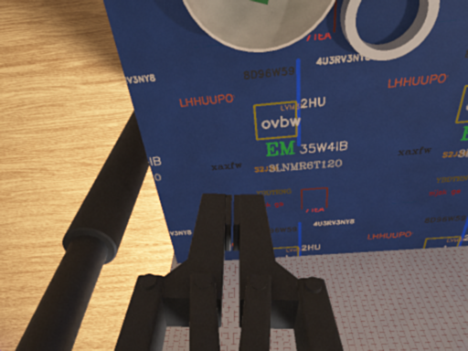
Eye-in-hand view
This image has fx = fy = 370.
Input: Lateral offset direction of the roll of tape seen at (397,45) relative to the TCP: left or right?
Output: right
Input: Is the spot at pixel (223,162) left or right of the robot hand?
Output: left
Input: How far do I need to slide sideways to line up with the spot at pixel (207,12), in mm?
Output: 31 left
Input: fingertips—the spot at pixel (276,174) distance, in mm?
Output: 416
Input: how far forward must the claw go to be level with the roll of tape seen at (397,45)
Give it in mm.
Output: 328
